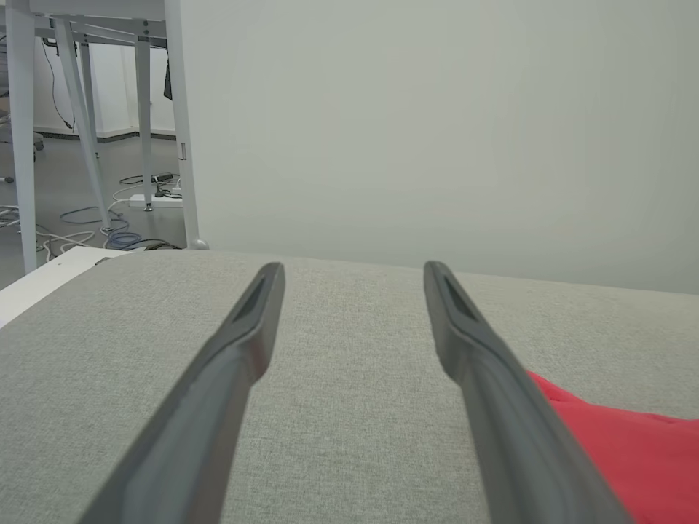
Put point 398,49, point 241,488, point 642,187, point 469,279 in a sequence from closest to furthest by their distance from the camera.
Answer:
point 241,488, point 469,279, point 398,49, point 642,187

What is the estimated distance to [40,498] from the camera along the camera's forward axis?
20.5 cm

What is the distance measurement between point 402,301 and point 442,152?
1.211 feet

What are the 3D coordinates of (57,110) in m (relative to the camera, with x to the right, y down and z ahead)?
(-2.065, -1.070, 2.349)

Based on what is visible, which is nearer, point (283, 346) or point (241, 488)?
point (241, 488)

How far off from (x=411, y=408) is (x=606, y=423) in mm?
138

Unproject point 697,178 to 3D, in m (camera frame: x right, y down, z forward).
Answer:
(0.649, -0.155, 0.649)

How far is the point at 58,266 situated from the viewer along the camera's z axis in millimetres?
805

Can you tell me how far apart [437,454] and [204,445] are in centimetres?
23.9

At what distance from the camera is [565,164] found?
65.8 cm

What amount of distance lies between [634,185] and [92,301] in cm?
89.2

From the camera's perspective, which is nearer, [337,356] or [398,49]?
[337,356]

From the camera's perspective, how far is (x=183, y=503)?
54 mm

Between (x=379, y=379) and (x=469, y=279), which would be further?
(x=469, y=279)

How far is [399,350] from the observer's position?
1.134ft

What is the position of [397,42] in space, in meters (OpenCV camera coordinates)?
(0.082, -0.374, 0.589)

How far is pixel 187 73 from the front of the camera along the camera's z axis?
638 mm

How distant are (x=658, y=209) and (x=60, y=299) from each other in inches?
38.90

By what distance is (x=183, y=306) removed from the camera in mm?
382

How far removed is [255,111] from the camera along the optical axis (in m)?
0.661

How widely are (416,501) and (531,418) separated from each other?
0.209m

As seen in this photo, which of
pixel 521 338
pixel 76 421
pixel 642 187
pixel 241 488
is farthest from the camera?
pixel 642 187

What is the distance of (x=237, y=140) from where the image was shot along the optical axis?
0.690 meters
